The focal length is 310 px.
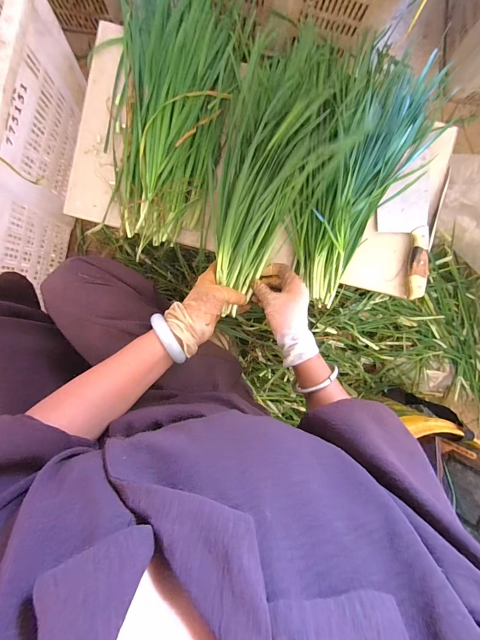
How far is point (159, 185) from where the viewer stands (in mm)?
488

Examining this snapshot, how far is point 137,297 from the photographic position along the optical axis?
429mm

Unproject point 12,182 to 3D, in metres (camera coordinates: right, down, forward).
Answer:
(-0.376, -0.228, 0.506)

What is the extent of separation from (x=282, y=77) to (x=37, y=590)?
2.203ft

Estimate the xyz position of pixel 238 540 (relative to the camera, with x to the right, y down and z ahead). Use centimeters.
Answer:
(-0.1, 11.9, 16.6)

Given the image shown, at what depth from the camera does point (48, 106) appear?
54.5 centimetres

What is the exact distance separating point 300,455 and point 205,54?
1.994 feet

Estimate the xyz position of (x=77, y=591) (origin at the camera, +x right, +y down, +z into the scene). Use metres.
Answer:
(-0.073, 0.122, 0.137)

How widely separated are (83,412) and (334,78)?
2.050 feet

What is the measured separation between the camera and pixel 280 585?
15.7 cm

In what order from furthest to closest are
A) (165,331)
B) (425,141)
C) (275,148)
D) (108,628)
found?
(425,141) → (275,148) → (165,331) → (108,628)

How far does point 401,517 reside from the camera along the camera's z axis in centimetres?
19.4

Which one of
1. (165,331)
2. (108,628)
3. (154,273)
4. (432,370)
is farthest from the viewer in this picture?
(432,370)

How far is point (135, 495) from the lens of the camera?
0.19 metres

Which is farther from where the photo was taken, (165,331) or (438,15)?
(438,15)

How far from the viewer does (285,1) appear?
0.58 meters

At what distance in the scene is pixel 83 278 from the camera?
1.284ft

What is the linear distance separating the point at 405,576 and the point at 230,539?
0.10 m

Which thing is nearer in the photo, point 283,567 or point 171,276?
point 283,567

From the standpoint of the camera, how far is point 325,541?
0.604 ft

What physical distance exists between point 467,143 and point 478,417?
781 millimetres

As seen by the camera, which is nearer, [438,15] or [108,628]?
[108,628]

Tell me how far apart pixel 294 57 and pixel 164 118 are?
24.7cm
